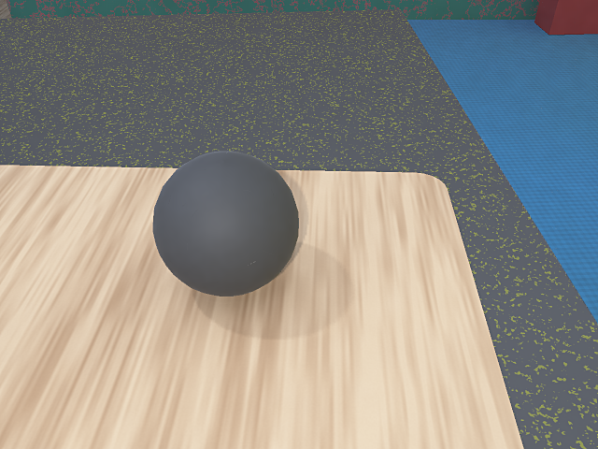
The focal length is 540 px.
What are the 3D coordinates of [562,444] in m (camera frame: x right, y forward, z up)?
(0.083, 0.169, -0.069)

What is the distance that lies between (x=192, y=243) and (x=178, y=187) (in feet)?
0.070

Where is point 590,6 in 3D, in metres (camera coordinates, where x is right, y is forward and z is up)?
(1.508, 2.786, 1.130)

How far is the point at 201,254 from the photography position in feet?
0.612

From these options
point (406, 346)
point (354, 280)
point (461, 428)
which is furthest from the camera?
point (354, 280)

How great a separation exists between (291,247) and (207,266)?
0.033m

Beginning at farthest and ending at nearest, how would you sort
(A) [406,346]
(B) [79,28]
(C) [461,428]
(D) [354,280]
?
1. (B) [79,28]
2. (D) [354,280]
3. (A) [406,346]
4. (C) [461,428]

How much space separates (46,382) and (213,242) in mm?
77

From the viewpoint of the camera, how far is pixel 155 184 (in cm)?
28.6

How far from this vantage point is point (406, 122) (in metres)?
0.339

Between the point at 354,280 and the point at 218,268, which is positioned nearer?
the point at 218,268

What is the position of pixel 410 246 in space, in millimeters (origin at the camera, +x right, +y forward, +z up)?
(51, 244, -10)

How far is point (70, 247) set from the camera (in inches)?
9.68

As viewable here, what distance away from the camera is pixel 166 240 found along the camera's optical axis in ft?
0.630

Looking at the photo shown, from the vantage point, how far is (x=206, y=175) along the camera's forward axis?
0.190 metres

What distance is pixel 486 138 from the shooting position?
6.572 ft

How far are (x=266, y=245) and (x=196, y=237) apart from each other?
0.97 inches

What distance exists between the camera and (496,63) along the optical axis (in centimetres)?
257.8

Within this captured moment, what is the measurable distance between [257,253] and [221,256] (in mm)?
13

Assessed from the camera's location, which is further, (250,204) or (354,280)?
(354,280)

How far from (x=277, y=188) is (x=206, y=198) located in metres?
0.027

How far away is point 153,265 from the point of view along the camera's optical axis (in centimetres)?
23.6

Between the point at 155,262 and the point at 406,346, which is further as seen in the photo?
the point at 155,262
